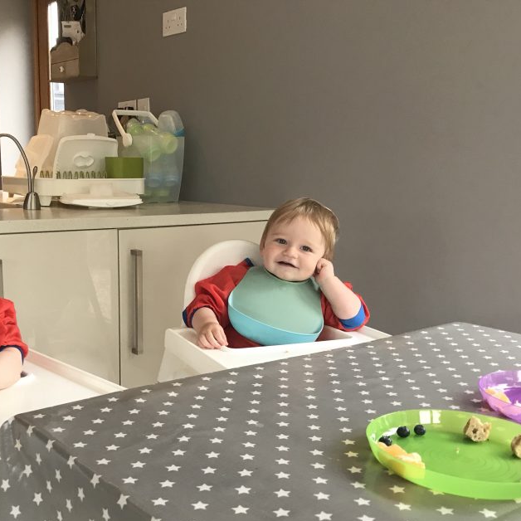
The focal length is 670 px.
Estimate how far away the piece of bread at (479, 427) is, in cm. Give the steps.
Opposite edges: (463, 429), (490, 429)
Real size ≈ 3.0 cm
Size in the image = 490 − 463 = 27 px
Distance = focal length × real size / size in the image = 670 × 3.0 / 27 = 74.4 cm
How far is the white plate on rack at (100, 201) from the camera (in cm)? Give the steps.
Opposite edges: (59, 201), (142, 201)
Real size ≈ 28.7 cm
Size in the image = 142 − 59 = 83 px
Distance = focal length × real size / size in the image = 670 × 28.7 / 83 = 231.7 cm
